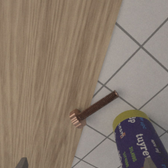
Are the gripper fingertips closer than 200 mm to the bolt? yes
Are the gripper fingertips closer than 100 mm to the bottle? yes
